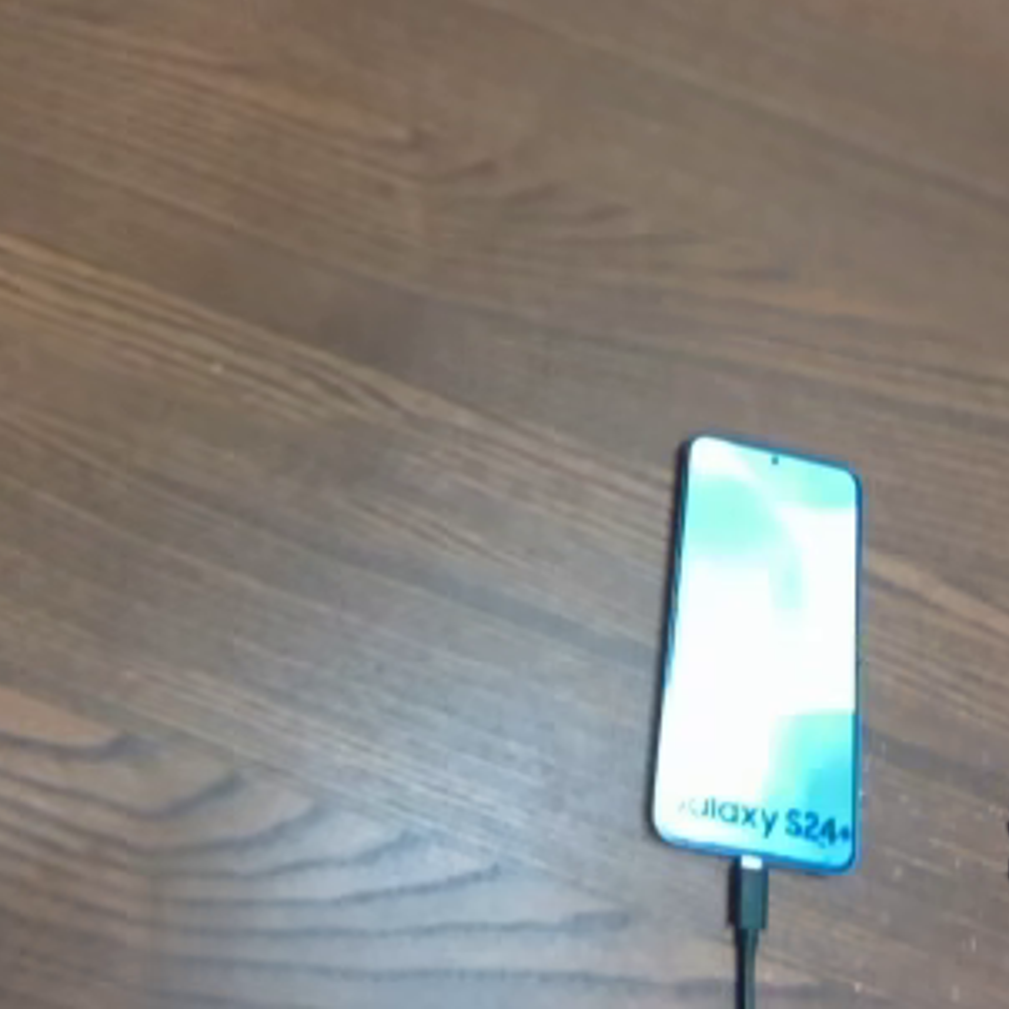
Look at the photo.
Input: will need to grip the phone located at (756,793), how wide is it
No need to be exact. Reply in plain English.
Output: My estimate is 3 inches.
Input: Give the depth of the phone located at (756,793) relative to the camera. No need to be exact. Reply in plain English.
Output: Looks like 15 inches.
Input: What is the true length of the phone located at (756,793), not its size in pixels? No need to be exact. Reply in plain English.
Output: around 6 inches
